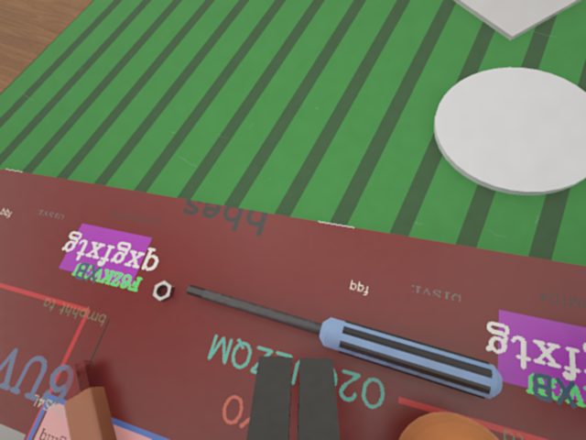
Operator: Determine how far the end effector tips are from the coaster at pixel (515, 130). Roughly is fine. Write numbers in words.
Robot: eighteen centimetres
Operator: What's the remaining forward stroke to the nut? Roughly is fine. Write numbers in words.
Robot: six centimetres
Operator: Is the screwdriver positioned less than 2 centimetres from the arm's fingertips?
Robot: no
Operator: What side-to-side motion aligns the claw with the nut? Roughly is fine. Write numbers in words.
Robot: eight centimetres left
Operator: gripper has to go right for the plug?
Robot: no
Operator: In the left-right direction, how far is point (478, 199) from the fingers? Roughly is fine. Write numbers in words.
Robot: ten centimetres right
